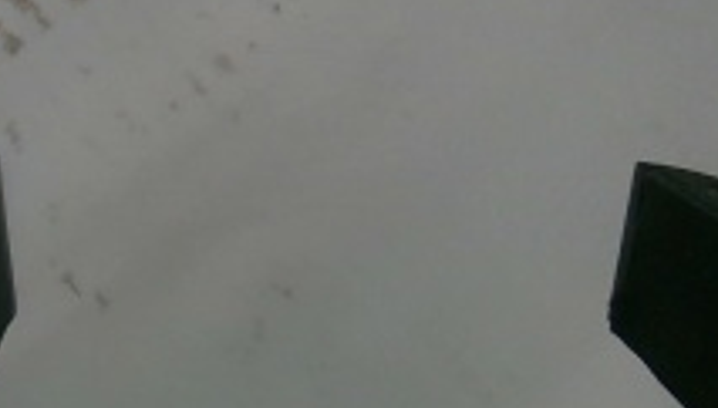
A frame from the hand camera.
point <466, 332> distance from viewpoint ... 23.2 cm
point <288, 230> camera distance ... 21.6 cm
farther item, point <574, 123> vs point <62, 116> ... point <574, 123>
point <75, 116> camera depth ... 19.8 cm
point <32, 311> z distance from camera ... 19.7 cm
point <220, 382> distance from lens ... 21.3 cm
